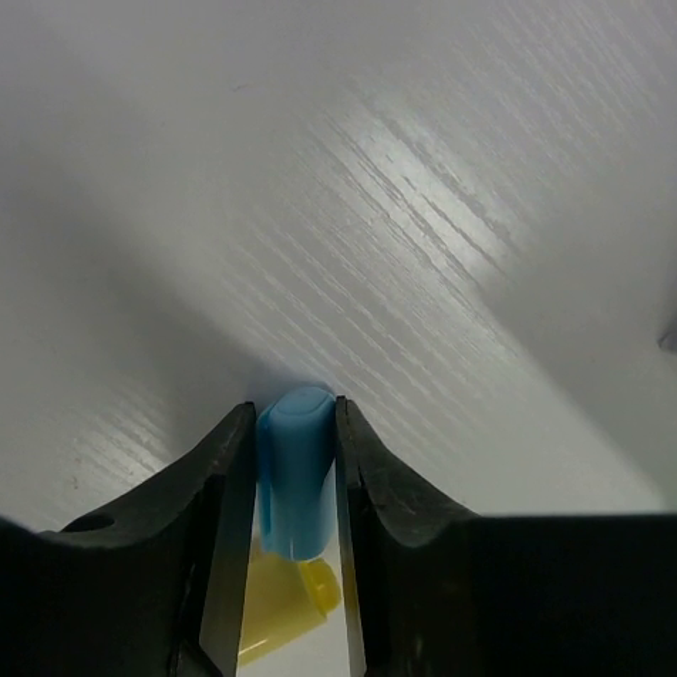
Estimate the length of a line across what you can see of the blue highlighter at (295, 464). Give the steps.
Actual span ~ 4.3 cm
Edge pixels: (295, 388), (295, 559)
Span in the image = 559 - 388 = 171 px
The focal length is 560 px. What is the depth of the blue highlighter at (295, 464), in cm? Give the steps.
Distance from the camera = focal length * actual span / span in the image = 560 * 4.3 / 171 = 14.1 cm
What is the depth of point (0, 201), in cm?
12.7
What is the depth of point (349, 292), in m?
0.148
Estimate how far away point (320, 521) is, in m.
0.144
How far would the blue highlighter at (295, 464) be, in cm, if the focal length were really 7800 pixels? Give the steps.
Distance from the camera = focal length * actual span / span in the image = 7800 * 4.3 / 171 = 196.1 cm
